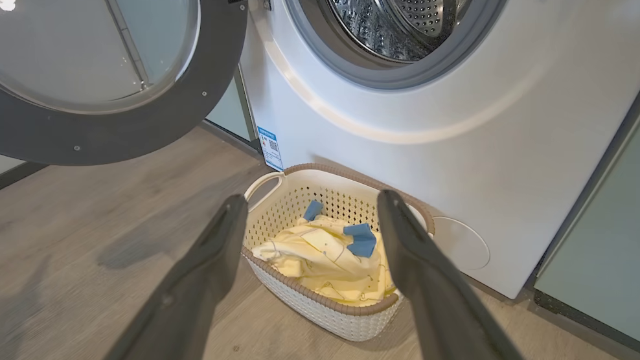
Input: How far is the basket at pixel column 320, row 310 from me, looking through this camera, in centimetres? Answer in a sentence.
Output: The camera sees the basket at pixel column 320, row 310 at a depth of 42.4 centimetres.
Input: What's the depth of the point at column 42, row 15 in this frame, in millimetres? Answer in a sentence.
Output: The point at column 42, row 15 lies at roughly 343 millimetres from the camera.
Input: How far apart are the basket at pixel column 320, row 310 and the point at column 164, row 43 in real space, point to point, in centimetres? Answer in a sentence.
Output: In the real scene, the basket at pixel column 320, row 310 and the point at column 164, row 43 are separated by 43.3 centimetres, point to point.
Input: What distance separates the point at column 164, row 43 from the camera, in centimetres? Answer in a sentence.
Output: The z-distance from the camera to the point at column 164, row 43 is 44.1 centimetres.
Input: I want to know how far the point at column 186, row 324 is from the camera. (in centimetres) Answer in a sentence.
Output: Measured from the camera, the point at column 186, row 324 is 6.4 centimetres away.
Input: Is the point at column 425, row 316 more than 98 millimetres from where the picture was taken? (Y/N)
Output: N
